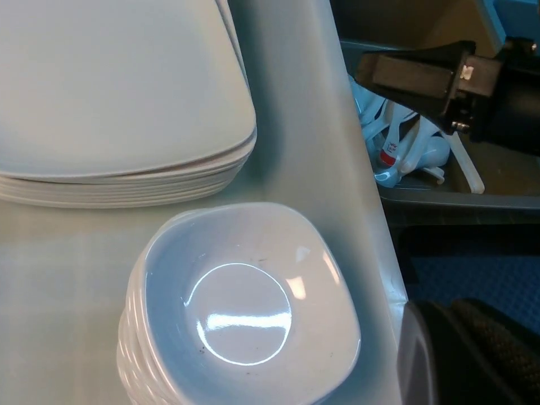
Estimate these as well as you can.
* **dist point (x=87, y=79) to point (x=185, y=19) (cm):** 11.8
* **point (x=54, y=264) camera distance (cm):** 41.6
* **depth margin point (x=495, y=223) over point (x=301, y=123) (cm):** 15.1
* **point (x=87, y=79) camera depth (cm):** 41.8
